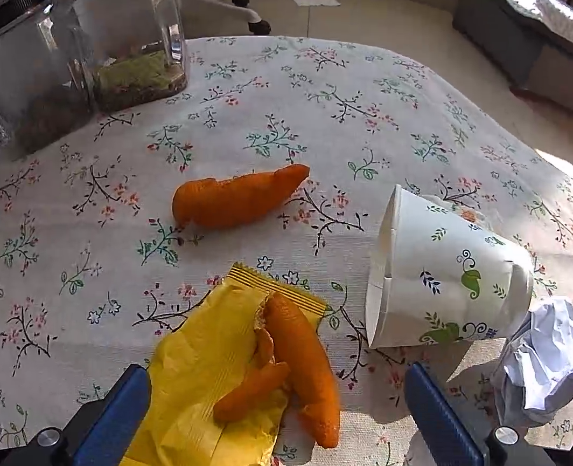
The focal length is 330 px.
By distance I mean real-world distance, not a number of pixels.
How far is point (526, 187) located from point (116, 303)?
1.089 ft

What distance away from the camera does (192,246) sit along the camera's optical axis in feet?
0.649

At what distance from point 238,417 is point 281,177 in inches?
5.27

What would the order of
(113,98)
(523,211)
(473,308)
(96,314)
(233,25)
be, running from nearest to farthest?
(473,308) < (96,314) < (523,211) < (113,98) < (233,25)

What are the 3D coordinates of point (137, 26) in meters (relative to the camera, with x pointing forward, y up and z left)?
(0.223, 0.181, 0.123)

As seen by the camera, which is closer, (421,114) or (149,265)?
(149,265)

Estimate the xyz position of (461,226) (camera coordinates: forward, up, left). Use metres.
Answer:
(0.146, 0.006, -0.085)

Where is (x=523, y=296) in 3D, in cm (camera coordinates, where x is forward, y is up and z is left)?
(12.9, -2.6, -11.5)

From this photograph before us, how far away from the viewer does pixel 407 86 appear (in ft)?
0.982

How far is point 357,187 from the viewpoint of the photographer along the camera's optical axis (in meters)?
0.222

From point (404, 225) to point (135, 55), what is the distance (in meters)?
0.263

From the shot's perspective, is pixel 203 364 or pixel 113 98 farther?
pixel 113 98

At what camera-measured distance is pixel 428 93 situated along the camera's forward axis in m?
0.300

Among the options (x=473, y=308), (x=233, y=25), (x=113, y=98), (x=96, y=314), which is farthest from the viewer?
(x=233, y=25)

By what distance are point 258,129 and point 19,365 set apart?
0.240 meters

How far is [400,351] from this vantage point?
16.7cm

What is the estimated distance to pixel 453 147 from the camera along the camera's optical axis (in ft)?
0.836

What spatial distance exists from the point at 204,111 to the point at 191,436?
0.235 meters

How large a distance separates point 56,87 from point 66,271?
0.582 ft

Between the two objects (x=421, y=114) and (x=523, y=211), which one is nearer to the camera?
(x=523, y=211)

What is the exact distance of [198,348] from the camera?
154mm

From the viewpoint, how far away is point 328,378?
5.58 inches

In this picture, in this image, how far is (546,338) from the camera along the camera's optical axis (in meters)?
0.129
